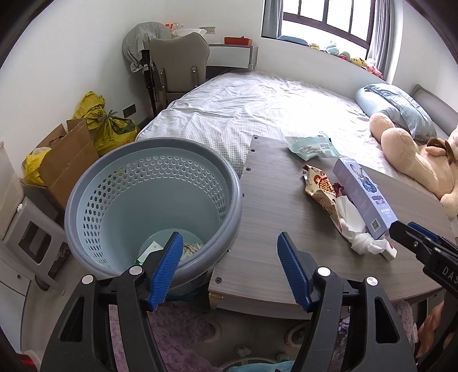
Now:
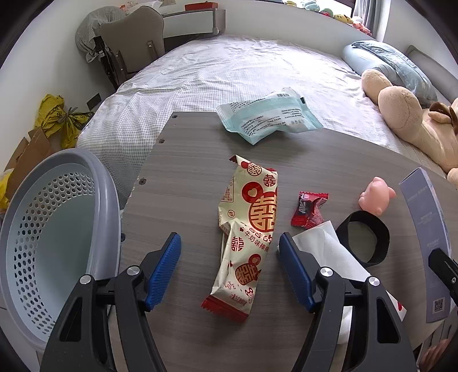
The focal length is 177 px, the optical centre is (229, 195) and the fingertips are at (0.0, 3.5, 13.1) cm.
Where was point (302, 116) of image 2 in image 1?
[330, 149]
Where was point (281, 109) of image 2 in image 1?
[320, 144]
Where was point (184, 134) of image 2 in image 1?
[265, 150]
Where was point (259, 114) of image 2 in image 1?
[309, 145]
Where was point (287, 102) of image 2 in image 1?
[323, 140]
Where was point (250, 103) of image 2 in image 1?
[304, 138]
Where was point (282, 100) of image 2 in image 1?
[320, 139]
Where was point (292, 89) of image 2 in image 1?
[324, 132]
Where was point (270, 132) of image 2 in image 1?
[314, 155]
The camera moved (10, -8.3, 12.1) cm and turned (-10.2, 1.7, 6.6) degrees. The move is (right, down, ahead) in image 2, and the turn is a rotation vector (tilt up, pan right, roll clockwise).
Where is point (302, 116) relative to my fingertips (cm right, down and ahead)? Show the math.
Same point in image 1: (330, 149)
Lens distortion: too large to triangulate
Depth by eye ~ 17.9 cm
Right of the camera ~ 8.6 cm
Down from the camera ~ -9.2 cm
Offset = (right, down, depth) - fingertips = (8.6, -9.2, 17.9) - (0.0, 3.5, 13.1) = (8.6, -12.7, 4.8) cm
Between the fingers? no
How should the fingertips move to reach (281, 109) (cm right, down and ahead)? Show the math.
Same point in image 1: (320, 144)
Lens distortion: too large to triangulate
Depth by eye ~ 17.0 cm
Right of the camera ~ 5.6 cm
Down from the camera ~ -9.4 cm
Offset = (right, down, depth) - fingertips = (5.6, -9.4, 17.0) - (0.0, 3.5, 13.1) = (5.6, -12.9, 3.9) cm
Between the fingers? no
